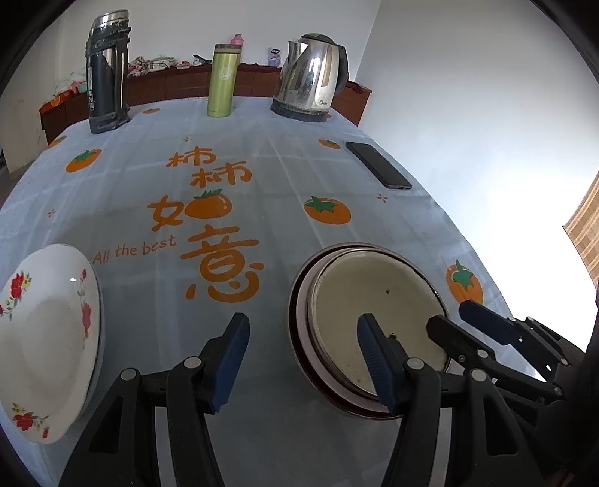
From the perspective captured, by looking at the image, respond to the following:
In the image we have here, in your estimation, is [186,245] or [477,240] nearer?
[186,245]

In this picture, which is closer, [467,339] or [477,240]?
[467,339]

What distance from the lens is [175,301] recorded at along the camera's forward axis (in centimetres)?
16.9

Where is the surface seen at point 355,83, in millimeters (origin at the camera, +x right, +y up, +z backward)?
(579, 1878, -1911)

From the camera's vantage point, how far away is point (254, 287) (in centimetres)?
19.7

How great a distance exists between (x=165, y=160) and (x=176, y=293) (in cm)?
24.2

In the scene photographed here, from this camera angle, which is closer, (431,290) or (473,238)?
(431,290)

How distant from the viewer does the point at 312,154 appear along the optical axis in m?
0.384

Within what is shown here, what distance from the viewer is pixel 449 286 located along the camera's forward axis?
0.843 ft

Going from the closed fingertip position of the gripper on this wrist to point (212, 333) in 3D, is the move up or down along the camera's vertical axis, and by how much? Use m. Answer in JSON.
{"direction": "down", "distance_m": 0.024}

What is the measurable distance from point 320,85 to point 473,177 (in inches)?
49.38

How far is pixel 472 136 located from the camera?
1.036 m

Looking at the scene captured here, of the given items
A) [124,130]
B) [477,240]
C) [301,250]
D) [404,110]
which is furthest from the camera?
[404,110]

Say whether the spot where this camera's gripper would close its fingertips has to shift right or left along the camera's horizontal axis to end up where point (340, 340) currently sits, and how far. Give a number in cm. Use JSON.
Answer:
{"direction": "right", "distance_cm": 2.5}

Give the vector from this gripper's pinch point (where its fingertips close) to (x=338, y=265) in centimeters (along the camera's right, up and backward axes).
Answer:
(2.5, 3.0, -2.3)

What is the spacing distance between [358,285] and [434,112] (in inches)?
72.61

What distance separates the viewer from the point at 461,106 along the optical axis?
1.032 m

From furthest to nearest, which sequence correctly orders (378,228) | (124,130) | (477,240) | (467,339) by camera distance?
(477,240) > (124,130) > (378,228) > (467,339)

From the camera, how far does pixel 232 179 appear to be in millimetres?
287

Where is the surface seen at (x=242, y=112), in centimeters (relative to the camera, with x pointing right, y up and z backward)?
(-14.7, 35.9, -47.5)

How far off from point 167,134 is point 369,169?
15.78 inches

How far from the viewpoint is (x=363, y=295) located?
0.531 feet

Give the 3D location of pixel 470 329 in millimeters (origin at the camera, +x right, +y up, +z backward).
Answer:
(203, -86, -214)

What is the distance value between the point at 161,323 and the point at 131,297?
4.1 centimetres

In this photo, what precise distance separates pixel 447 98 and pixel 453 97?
0.180ft

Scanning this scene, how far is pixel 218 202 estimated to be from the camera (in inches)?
9.96

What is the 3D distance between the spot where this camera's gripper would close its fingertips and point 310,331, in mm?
14
